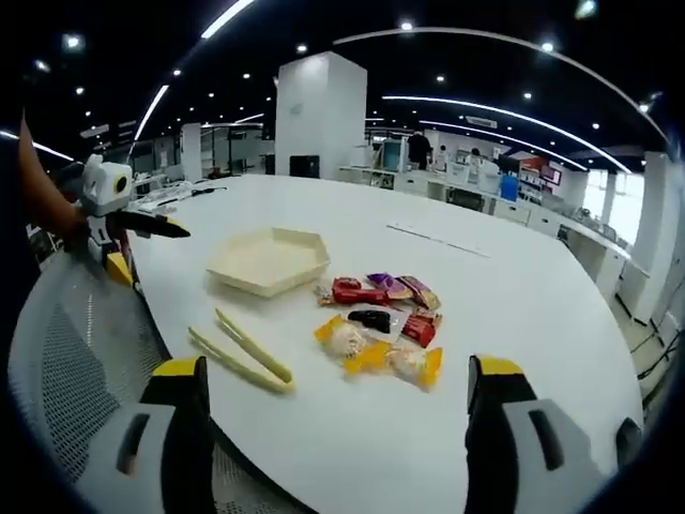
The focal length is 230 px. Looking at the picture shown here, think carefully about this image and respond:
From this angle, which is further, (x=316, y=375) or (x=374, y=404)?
(x=316, y=375)

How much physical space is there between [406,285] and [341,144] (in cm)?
316.9

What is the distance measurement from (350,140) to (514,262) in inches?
126.65

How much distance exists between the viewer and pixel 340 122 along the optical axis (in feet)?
9.238

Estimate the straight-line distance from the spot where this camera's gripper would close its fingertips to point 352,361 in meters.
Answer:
0.095

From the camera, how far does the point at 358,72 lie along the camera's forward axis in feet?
8.721

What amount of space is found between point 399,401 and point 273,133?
13.445ft

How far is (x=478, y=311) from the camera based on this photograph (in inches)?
11.56

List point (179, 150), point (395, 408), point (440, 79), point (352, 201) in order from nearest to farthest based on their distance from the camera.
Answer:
1. point (395, 408)
2. point (352, 201)
3. point (440, 79)
4. point (179, 150)

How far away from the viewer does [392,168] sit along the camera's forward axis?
96.84 inches

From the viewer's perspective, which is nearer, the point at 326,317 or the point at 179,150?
the point at 326,317

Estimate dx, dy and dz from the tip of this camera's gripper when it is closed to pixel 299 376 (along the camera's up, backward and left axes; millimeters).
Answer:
(-59, -71, 50)

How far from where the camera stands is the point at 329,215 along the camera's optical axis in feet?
2.232

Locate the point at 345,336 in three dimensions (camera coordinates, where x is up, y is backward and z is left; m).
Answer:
(-0.081, -0.230, -0.007)

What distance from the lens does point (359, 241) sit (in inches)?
20.13

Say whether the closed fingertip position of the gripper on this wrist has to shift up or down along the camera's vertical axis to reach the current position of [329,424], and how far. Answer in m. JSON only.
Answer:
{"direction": "down", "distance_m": 0.084}

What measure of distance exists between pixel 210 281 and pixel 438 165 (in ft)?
21.134

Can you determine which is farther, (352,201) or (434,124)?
(434,124)

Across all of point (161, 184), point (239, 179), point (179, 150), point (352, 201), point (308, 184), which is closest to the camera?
point (352, 201)

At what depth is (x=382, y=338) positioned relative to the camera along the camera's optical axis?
236 millimetres

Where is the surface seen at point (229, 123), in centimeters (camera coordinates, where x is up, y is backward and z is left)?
(374.4, -485.4, 298.6)

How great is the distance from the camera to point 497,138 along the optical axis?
480.3cm

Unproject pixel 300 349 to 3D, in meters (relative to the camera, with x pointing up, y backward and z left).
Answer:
(-0.098, -0.231, 0.042)

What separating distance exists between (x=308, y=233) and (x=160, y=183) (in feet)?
18.103

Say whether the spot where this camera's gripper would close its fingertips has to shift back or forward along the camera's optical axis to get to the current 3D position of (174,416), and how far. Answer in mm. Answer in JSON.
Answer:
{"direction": "back", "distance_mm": 80}

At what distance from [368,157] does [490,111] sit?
418.4 cm

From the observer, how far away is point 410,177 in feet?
7.592
